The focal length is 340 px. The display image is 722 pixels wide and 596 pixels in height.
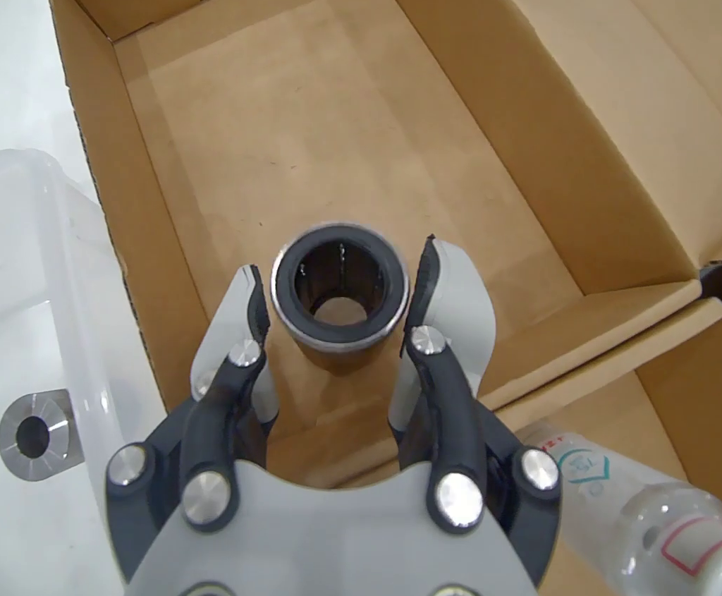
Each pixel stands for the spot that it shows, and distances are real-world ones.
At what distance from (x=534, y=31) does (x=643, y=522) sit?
18.9 cm

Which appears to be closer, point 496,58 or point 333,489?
point 333,489

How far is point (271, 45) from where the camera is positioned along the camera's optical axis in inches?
8.41

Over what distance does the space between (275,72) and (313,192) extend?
0.093 m

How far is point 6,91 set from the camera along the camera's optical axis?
0.215 metres

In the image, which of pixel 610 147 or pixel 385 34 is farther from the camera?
pixel 385 34

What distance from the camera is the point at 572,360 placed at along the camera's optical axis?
0.126 m

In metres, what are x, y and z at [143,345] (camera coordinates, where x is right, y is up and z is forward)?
(-0.086, -0.019, 0.127)

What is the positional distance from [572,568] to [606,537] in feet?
0.362

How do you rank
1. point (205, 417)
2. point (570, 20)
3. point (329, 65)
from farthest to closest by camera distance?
point (329, 65), point (570, 20), point (205, 417)

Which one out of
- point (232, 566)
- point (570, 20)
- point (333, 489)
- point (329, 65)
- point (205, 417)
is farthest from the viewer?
point (329, 65)

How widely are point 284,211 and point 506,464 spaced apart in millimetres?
172

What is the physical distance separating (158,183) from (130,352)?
0.127 metres

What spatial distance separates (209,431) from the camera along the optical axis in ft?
0.227

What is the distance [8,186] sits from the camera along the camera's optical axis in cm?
11.1

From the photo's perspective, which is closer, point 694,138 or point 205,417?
point 205,417

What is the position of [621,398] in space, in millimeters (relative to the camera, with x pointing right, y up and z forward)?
(140, -55, 186)

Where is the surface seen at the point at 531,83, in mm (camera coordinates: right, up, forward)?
(83, 105, 157)

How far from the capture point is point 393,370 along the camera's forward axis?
189 millimetres

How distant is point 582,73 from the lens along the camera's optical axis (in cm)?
14.3

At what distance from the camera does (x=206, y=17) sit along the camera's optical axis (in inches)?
8.51

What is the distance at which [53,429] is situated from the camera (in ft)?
0.451

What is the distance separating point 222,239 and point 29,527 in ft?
0.660
